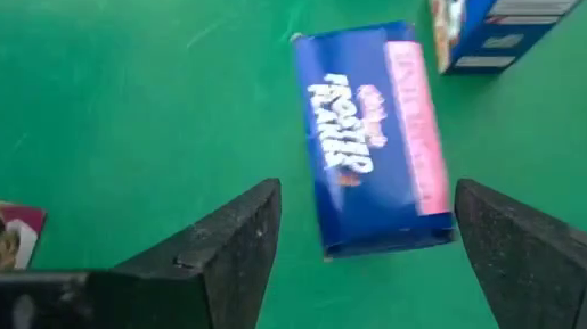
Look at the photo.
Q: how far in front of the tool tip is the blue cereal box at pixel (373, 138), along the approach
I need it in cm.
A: 0.6 cm
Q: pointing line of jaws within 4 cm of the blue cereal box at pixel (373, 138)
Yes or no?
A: yes
